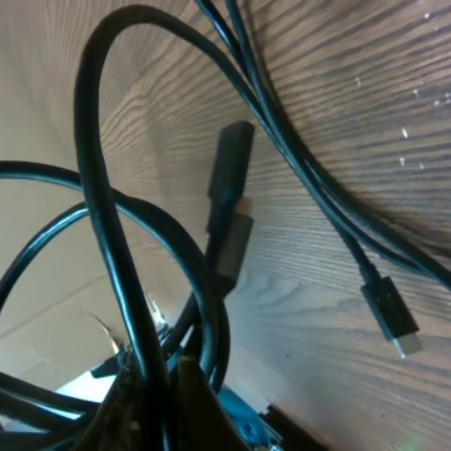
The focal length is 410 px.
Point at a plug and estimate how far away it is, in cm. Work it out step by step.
Pixel: (383, 300)
Edge pixels: (378, 324), (409, 309)
Size in pixels = √((409 − 378)² + (324 − 309)²) = 34 px
Real size ≈ 1.3 cm
Depth = focal length × real size ÷ size in pixels = 410 × 1.3 ÷ 34 = 15.7 cm
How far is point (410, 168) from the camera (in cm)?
13.8
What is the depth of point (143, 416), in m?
0.07
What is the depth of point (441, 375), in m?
0.18
